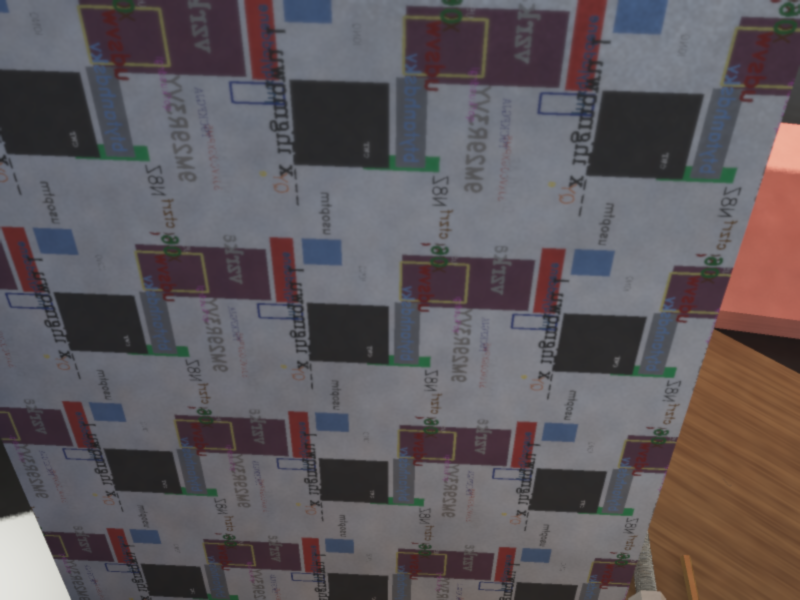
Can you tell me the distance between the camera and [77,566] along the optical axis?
1.125ft

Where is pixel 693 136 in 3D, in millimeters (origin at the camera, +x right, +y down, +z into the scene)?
(61, -34, 209)

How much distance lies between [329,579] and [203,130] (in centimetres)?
18.3

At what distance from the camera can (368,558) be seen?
33.0 centimetres

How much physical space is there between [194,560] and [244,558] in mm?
17

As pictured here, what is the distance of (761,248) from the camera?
1.667ft

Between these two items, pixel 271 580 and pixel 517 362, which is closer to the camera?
pixel 517 362

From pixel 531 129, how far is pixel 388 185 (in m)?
0.034

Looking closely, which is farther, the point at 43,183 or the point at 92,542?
the point at 92,542

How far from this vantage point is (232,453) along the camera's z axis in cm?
29.4

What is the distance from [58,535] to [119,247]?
13.6 centimetres

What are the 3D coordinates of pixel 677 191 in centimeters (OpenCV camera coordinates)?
(6.1, -2.4, 21.9)

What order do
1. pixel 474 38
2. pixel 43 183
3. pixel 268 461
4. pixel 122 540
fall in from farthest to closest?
pixel 122 540, pixel 268 461, pixel 43 183, pixel 474 38

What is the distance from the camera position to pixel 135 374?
0.889 feet

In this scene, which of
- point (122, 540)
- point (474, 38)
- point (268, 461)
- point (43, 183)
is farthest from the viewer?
point (122, 540)

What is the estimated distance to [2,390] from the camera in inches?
10.97

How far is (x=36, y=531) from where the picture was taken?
1.310ft

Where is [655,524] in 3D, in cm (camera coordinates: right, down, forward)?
(10.3, 9.1, 40.4)

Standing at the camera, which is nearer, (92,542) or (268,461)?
(268,461)

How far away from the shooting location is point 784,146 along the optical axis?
0.572 m

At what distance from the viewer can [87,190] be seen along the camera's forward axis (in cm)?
22.7

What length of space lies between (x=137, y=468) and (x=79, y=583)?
3.03 inches

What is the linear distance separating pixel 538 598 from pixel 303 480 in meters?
0.099
